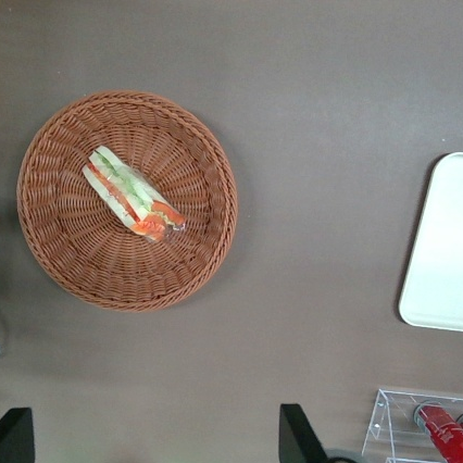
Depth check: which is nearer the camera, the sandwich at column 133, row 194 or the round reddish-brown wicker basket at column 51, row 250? That's the sandwich.
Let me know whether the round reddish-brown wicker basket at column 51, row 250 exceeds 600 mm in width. no
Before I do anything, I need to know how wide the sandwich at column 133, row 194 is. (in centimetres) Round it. 5 cm, roughly.
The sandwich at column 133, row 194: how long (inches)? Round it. around 6 in
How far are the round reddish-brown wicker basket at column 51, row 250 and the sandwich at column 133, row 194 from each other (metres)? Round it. Approximately 0.17 m.
